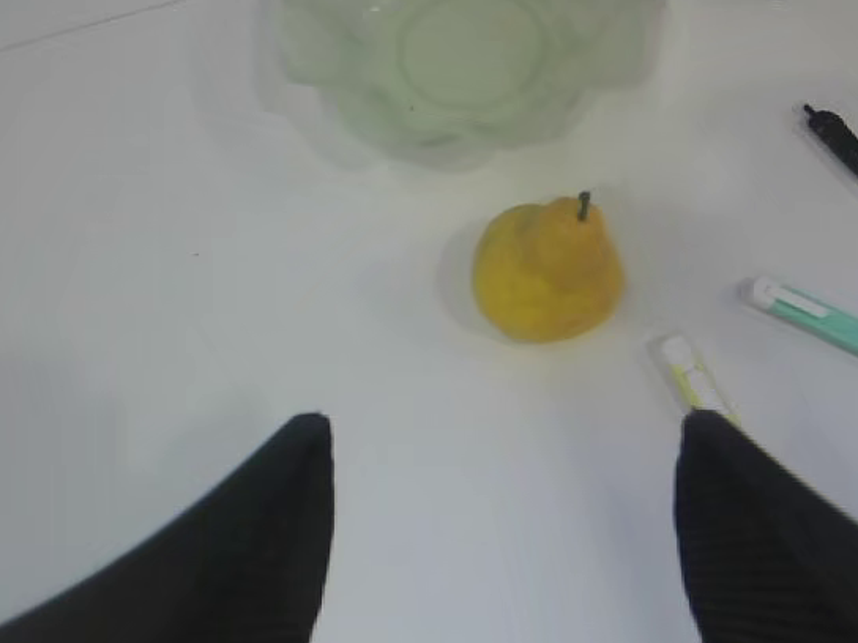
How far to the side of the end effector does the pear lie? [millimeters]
Probably 23 mm right.
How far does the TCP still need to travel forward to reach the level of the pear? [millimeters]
Looks like 228 mm.
